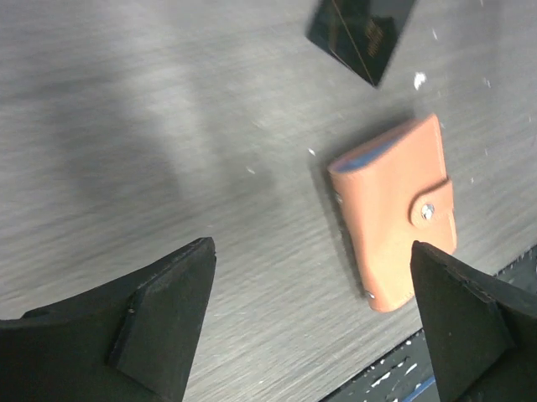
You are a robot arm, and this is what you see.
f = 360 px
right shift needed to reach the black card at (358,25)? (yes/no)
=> Yes
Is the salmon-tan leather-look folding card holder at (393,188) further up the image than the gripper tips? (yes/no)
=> Yes
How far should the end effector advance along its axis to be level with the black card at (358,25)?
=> 10.6 cm
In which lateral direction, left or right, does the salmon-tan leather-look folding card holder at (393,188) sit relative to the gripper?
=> Right
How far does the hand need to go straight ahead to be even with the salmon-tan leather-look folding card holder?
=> 5.2 cm
